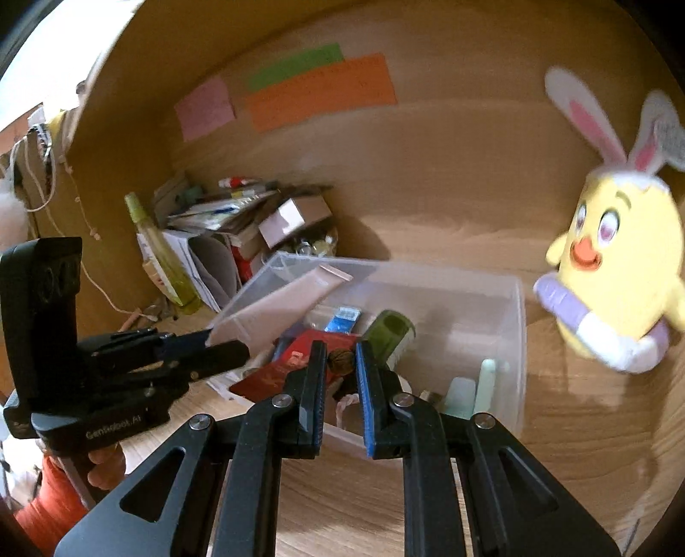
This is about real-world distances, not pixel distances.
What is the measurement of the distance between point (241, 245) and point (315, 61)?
0.257m

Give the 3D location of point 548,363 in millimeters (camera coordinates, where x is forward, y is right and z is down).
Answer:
(186, 202, 75)

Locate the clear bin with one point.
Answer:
(510,343)

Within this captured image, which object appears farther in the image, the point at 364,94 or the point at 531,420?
the point at 364,94

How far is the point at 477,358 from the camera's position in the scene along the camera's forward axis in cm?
21.9

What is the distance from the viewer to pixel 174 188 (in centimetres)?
40.5

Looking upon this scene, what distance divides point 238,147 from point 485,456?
17.65 inches

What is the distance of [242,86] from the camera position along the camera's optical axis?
0.280 m

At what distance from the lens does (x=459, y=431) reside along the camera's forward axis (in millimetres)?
67

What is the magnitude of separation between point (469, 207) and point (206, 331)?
0.297m

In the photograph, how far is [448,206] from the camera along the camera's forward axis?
289mm

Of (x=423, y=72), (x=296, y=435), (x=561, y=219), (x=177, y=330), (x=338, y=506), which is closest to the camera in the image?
(x=296, y=435)

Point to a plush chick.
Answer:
[617, 278]

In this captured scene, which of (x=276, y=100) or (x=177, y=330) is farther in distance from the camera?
(x=177, y=330)

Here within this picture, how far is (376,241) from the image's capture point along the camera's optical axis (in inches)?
14.44

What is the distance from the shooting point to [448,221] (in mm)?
300

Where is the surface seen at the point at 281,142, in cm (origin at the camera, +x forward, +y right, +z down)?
(32.4, -7.9, -19.9)

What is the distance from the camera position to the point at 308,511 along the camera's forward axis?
0.147 meters

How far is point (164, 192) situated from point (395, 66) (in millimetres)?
417
